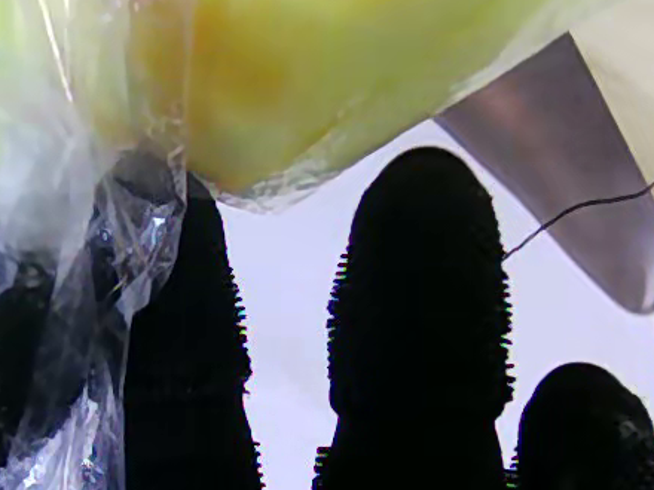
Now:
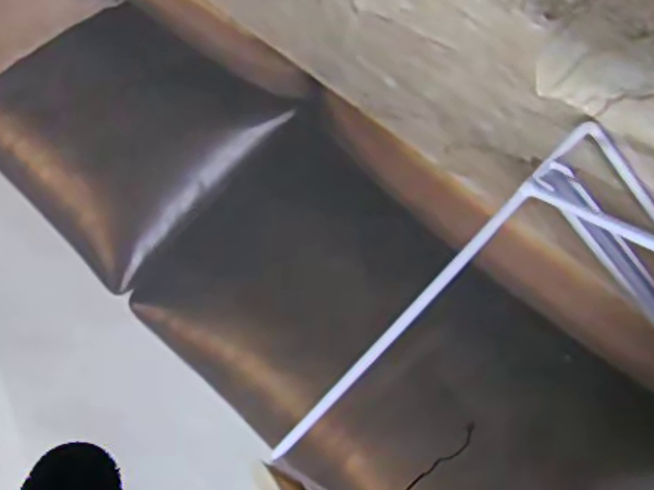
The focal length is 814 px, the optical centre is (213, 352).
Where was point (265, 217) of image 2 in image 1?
out of view
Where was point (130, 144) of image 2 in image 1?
out of view
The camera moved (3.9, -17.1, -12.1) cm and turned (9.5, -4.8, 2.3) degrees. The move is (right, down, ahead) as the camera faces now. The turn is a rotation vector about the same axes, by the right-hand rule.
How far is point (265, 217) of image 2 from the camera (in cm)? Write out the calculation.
In image 1: out of view, so can't triangulate
Depth by eye ≈ 60.0 cm
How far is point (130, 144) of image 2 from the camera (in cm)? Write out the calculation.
In image 1: out of view, so can't triangulate
Depth by eye ≈ 65.7 cm
